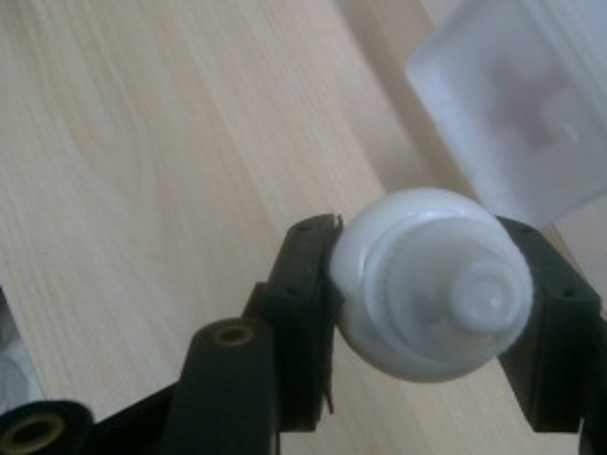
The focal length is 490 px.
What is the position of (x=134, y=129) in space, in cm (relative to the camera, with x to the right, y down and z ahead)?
(-7.2, -4.2, 21.9)

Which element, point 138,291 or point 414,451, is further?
point 138,291

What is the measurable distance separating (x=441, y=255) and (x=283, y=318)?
26 millimetres

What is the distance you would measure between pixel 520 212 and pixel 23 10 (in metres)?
0.230

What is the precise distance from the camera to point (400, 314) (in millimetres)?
73

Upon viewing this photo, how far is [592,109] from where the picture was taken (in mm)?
117

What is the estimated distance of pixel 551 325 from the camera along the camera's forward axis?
71 mm

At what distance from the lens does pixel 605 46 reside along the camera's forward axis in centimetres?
10.5

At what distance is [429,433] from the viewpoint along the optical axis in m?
0.187

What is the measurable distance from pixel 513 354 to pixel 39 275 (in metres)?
0.194

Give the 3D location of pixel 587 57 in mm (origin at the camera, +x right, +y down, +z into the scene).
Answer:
(68, -41, 110)

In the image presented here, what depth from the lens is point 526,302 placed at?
0.218 feet

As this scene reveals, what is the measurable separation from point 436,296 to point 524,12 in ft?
0.321

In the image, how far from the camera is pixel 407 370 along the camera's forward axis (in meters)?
0.077

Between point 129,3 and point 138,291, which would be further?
point 129,3

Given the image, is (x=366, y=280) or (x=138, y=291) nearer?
(x=366, y=280)

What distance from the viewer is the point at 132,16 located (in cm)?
22.8

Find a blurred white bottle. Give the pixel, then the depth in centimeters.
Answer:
[432, 284], 6.9 centimeters
